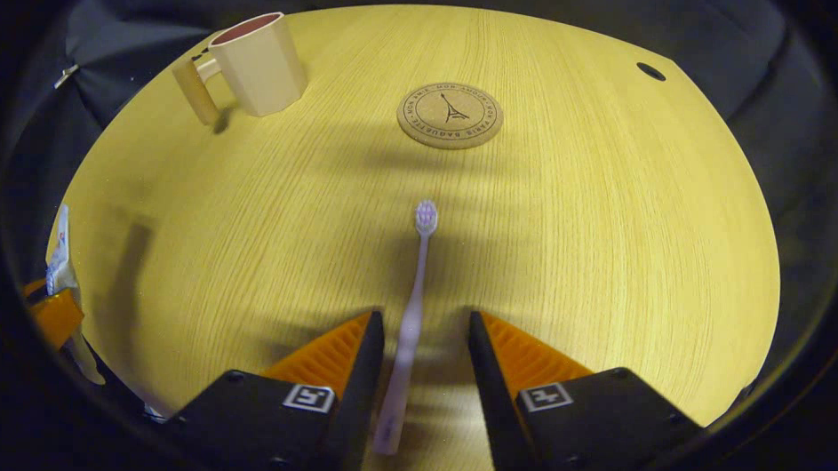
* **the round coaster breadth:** 9 centimetres
